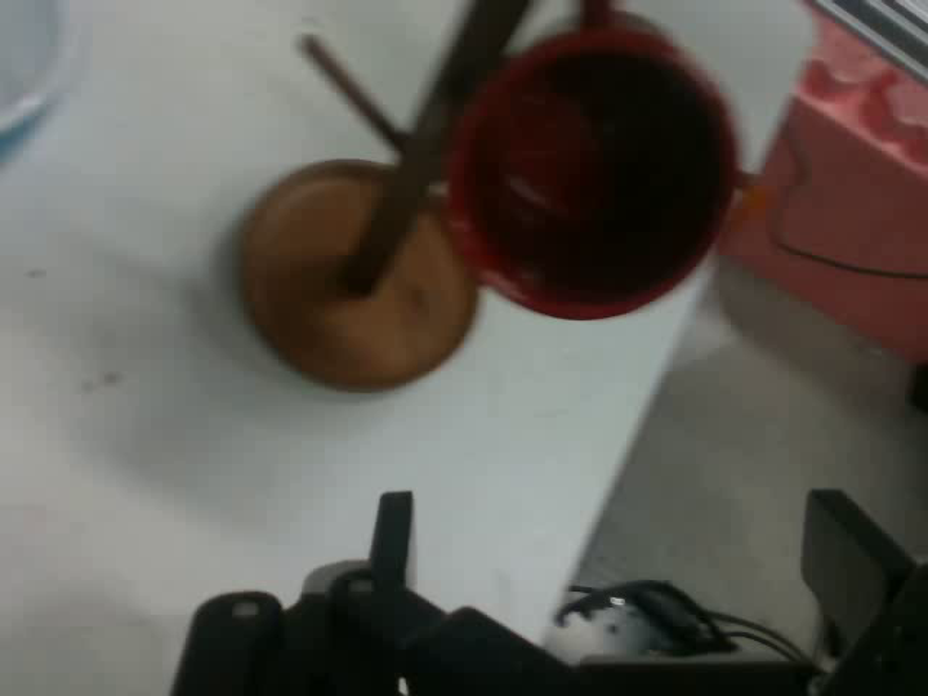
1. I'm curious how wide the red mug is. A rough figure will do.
4 in
